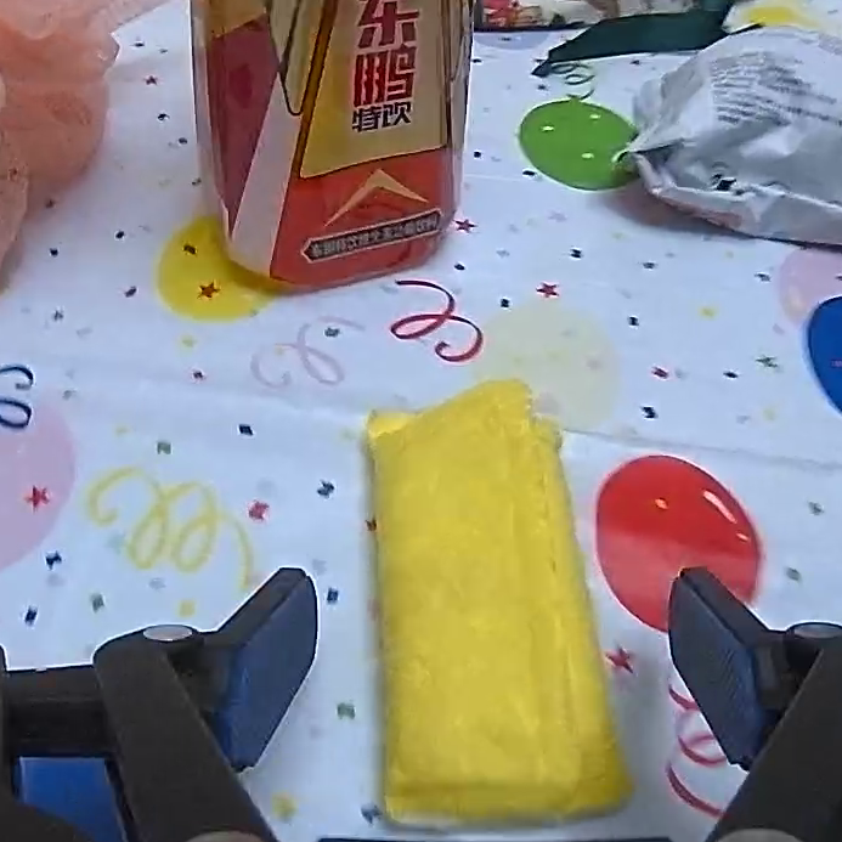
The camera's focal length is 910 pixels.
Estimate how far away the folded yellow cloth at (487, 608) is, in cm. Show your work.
Actual size ≈ 3.8 cm
Endpoints: (376, 631), (588, 588)
Apparent size = √((588 - 376)² + (631 - 588)²) = 216 px
Depth = focal length × actual size / apparent size = 910 × 3.8 / 216 = 16.0 cm
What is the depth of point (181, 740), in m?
0.074
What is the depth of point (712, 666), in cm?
11.7
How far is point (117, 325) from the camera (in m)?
0.209
